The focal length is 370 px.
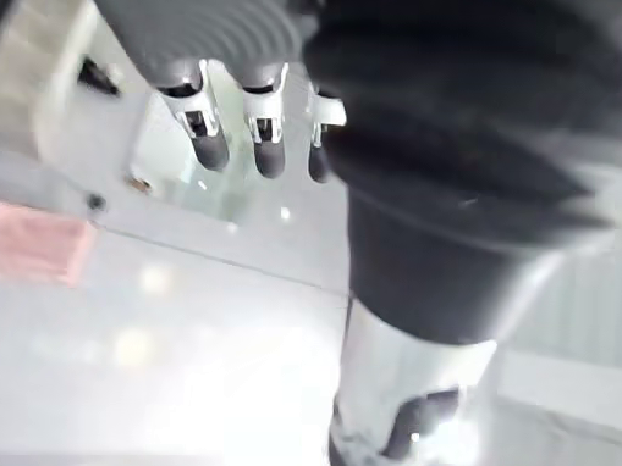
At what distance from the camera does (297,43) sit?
7.3 cm

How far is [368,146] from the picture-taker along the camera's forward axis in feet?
0.234

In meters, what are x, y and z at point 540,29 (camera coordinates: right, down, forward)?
(0.031, -0.028, 0.051)

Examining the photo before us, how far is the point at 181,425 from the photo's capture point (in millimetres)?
1571

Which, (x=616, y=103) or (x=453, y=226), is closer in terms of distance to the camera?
(x=616, y=103)

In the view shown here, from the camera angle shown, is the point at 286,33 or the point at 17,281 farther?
the point at 17,281

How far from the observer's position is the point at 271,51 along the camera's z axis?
7.8cm

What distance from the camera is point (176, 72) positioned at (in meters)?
0.090

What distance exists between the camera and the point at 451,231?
77mm

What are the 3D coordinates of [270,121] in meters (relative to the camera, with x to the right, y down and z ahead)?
(-0.016, -0.043, 0.145)

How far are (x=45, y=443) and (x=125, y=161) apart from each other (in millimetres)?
1074

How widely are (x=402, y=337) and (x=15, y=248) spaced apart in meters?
1.537

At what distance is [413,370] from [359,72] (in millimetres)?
90

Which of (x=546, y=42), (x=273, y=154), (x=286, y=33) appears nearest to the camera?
(x=546, y=42)

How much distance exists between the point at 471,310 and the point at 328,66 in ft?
0.227

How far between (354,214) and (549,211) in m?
0.043

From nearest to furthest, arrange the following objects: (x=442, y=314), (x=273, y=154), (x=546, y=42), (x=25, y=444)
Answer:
1. (x=546, y=42)
2. (x=442, y=314)
3. (x=273, y=154)
4. (x=25, y=444)

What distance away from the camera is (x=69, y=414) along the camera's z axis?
1.343 meters

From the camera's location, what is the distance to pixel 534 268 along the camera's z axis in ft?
0.281

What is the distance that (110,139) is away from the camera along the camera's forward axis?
1.492m

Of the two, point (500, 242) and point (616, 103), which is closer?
point (616, 103)

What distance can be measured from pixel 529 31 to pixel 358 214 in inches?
2.05

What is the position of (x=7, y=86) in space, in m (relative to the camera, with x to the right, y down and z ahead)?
(-0.742, -0.360, 0.915)
